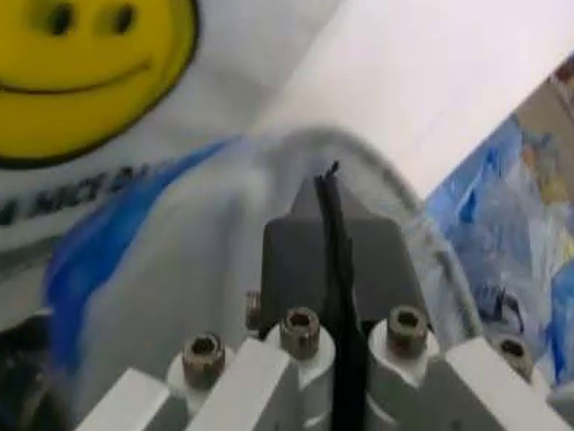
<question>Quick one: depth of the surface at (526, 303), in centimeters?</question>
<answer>84.9 cm</answer>
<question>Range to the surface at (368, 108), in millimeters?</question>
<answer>473 mm</answer>
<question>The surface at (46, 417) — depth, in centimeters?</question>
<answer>51.9 cm</answer>
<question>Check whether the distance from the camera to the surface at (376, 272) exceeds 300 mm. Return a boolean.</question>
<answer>false</answer>
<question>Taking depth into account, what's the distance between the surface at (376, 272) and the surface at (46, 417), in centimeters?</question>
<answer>52.2 cm</answer>
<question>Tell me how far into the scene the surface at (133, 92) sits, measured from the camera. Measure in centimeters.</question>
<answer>29.8 cm</answer>
